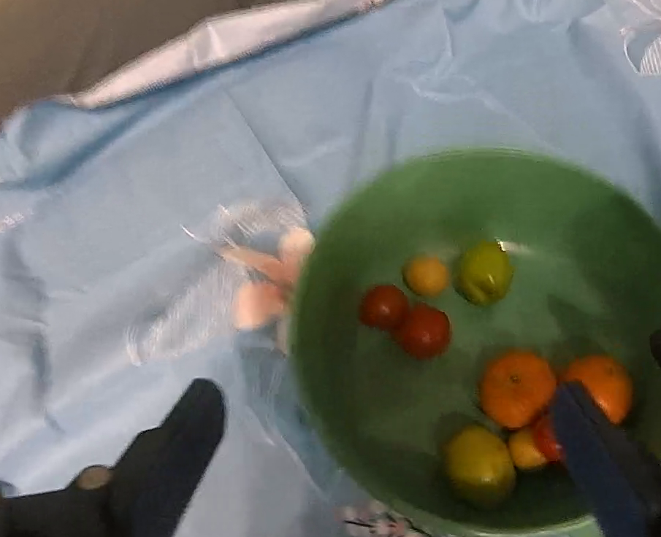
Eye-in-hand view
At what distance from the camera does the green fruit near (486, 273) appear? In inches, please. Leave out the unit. 10
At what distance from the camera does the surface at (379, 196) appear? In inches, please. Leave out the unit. 10
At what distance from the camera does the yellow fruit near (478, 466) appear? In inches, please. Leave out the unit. 8
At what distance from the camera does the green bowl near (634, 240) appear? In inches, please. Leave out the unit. 8
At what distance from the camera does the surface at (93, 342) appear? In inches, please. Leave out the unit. 11
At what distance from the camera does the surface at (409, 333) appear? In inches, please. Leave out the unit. 10
